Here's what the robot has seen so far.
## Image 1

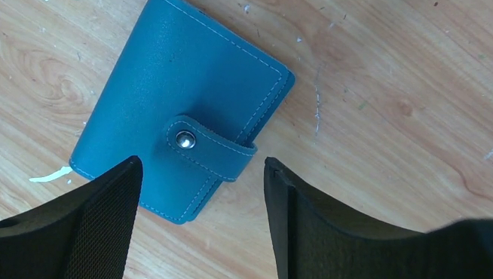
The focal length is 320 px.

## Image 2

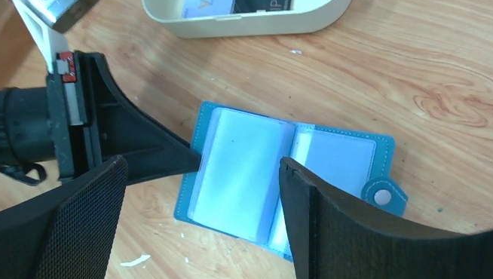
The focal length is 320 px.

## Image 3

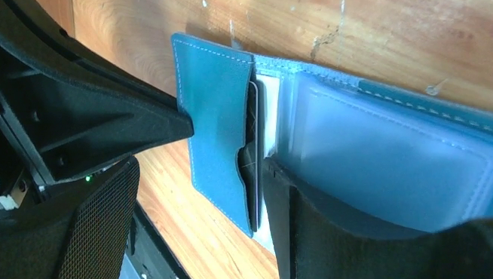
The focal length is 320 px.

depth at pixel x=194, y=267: 10.8 in
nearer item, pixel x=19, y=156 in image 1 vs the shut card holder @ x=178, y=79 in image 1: the shut card holder @ x=178, y=79 in image 1
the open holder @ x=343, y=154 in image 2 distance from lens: 9.0 in
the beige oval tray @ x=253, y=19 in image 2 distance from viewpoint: 10.3 in
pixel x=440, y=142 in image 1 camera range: 6.9 in
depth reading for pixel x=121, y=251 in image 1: 4.5 in
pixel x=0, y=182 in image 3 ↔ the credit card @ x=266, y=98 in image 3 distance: 5.1 in
